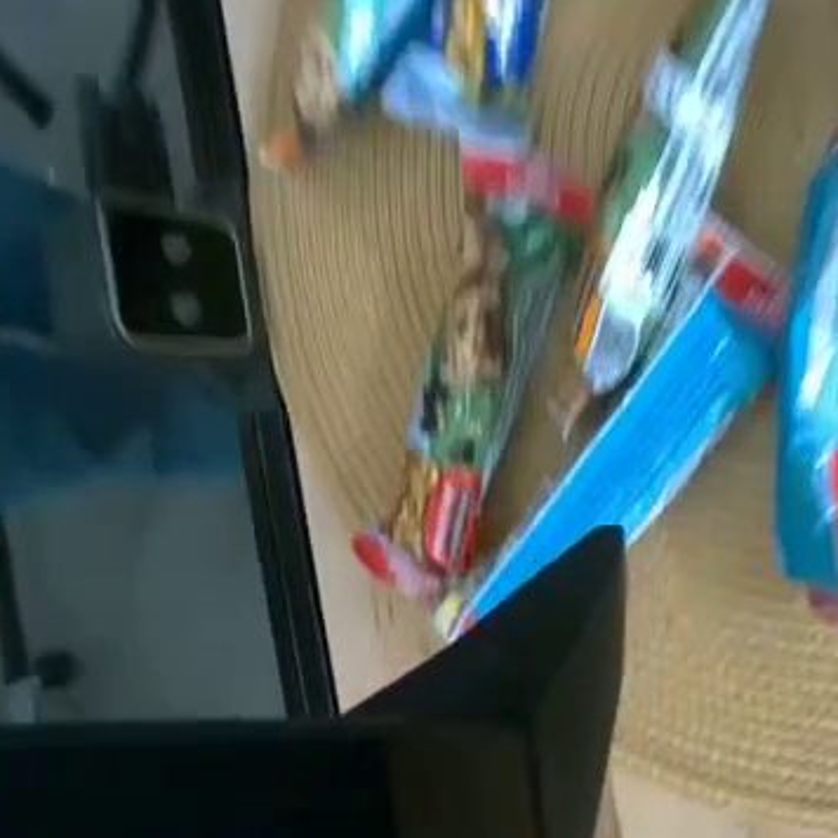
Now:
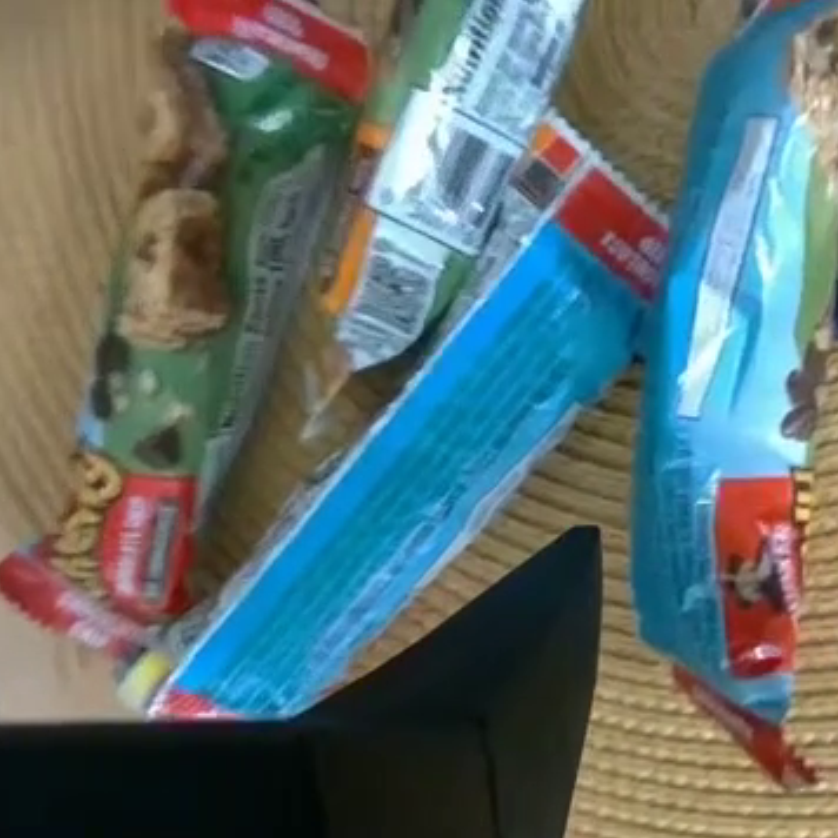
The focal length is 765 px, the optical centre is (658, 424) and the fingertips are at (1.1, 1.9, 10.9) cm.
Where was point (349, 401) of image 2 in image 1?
[585, 415]
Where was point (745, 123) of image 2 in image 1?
[833, 221]
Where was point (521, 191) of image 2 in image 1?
[690, 272]
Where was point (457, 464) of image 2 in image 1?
[657, 452]
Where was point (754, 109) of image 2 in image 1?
out of view
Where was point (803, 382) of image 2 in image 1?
out of view
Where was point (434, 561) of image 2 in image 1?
[643, 517]
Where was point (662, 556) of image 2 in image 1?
[796, 504]
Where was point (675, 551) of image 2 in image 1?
[804, 499]
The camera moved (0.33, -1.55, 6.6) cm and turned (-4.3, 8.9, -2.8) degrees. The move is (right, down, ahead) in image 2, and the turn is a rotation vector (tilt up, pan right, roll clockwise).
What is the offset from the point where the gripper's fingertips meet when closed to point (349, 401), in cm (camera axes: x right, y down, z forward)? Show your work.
Match in image 1: (585, 415)
Lens distortion: small
Corrected for the turn = (585, 415) rotated by (4.3, -8.9, 2.8) degrees = (464, 350)
Shift in x = 464 − 349 = 115 px
Pixels from centre = 464 − 658 = -194 px
Depth = (focal length × move right − pixels from centre × move ahead) / shift = (765 × 0.33 − (-194) × 6.6) / 115 = (252.45 − (-1280.4)) / 115 = 1532.85 / 115 = 13.3 cm
Right of the camera = (x − centre x) × depth / focal length = (349 − 658) × 13.3 / 765 = -5.4 cm
Down from the camera = (y − centre y) × depth / focal length = (401 − 424) × 13.3 / 765 = -0.4 cm
Offset = (right, down, depth) − fingertips = (-5.4, -0.4, 13.3) − (1.1, 1.9, 10.9) = (-6.5, -2.3, 2.4) cm
Is that point where the fingertips would close? no
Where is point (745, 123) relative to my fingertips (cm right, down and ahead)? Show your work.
Match in image 1: (833, 221)
Lens distortion: small
Corrected for the turn = (833, 221) rotated by (4.3, -8.9, 2.8) degrees = (725, 170)
Shift in y = 170 − 123 = 47 px
Pixels from centre = 170 − 424 = -254 px
Depth = (focal length × move down − pixels from centre × move ahead) / shift = (765 × (-1.55) − (-254) × 6.6) / 47 = (-1185.75 − (-1676.4)) / 47 = 490.65 / 47 = 10.4 cm
Right of the camera = (x − centre x) × depth / focal length = (745 − 658) × 10.4 / 765 = 1.2 cm
Down from the camera = (y − centre y) × depth / focal length = (123 − 424) × 10.4 / 765 = -4.1 cm
Offset = (right, down, depth) − fingertips = (1.2, -4.1, 10.4) − (1.1, 1.9, 10.9) = (0.1, -6.0, -0.5) cm
Is that point where the fingertips would close? no
